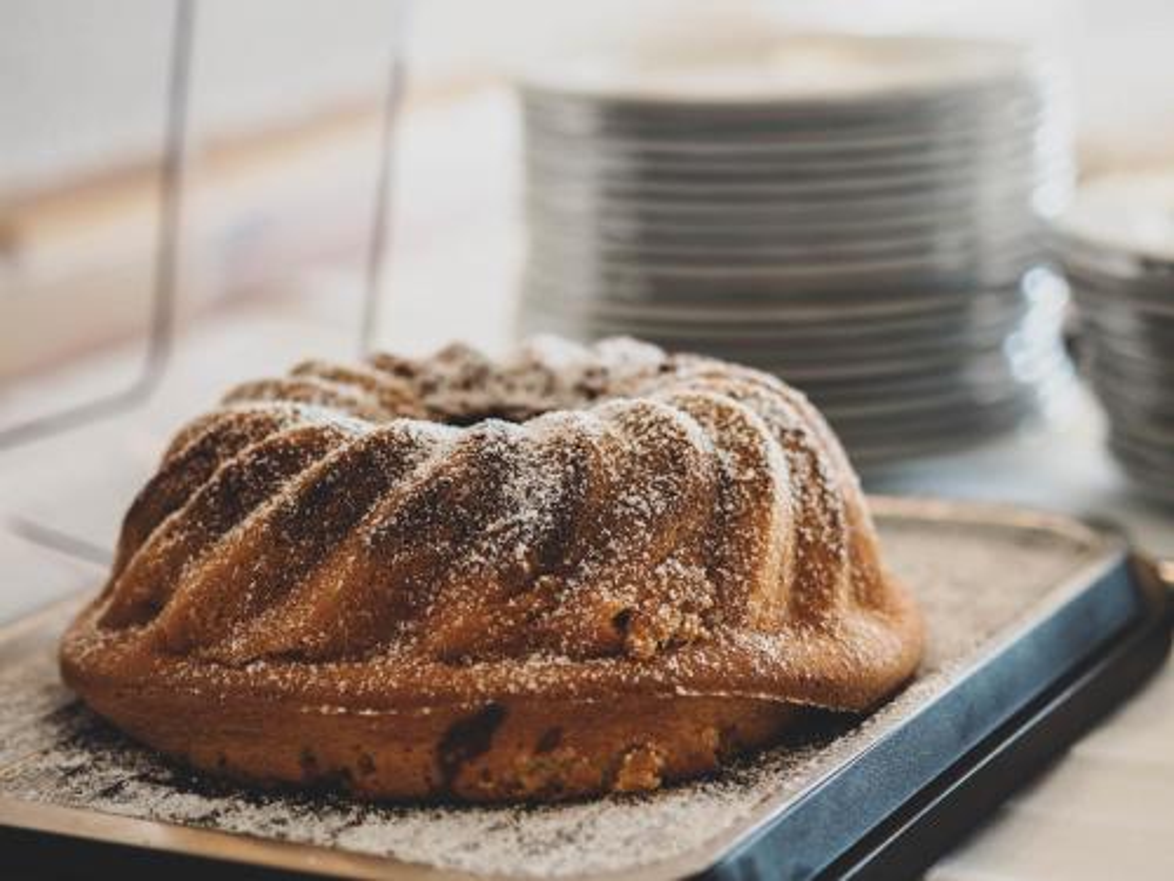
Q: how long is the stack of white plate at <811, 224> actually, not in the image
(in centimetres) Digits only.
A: 21.0
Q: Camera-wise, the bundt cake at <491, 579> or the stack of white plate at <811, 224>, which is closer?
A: bundt cake
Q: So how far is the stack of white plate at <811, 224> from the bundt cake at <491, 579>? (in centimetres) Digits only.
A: 37.4
